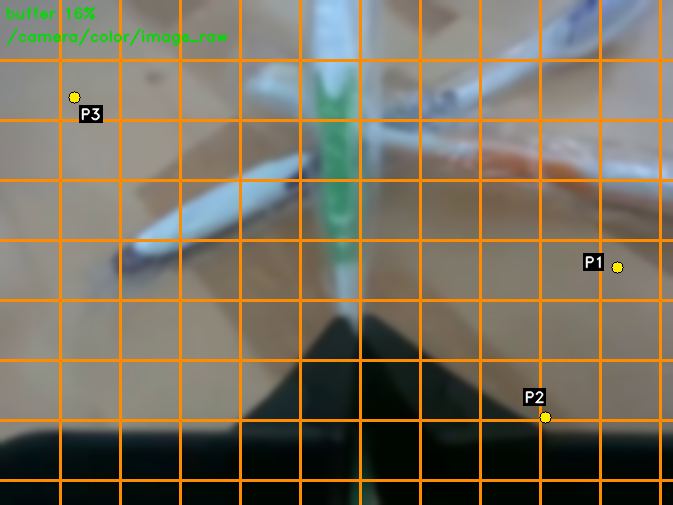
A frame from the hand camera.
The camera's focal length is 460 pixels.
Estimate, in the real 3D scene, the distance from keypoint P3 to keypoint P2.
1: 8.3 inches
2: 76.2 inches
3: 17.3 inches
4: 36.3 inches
1: 8.3 inches
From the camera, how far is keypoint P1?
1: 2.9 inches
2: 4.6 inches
2: 4.6 inches
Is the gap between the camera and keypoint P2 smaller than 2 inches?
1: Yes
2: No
2: No
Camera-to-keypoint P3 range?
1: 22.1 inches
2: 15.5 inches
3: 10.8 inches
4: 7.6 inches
4: 7.6 inches
